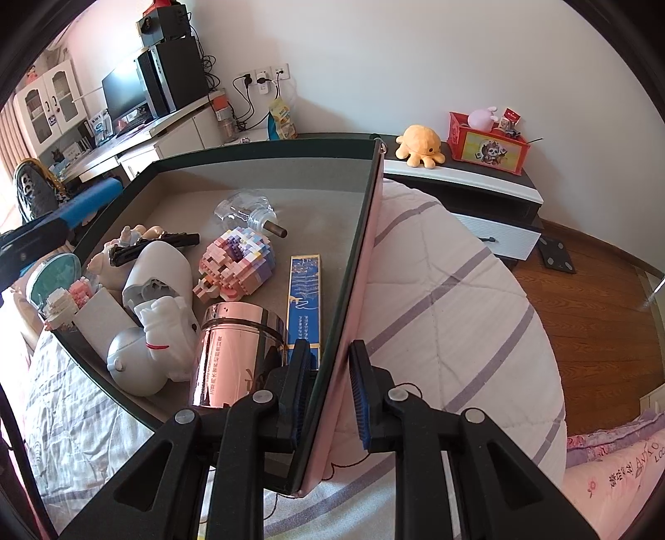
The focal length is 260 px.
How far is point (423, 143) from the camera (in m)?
0.781
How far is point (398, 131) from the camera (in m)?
1.025
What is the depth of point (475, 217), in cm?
84.2
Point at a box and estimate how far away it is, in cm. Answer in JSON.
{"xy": [303, 314], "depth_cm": 14.4}
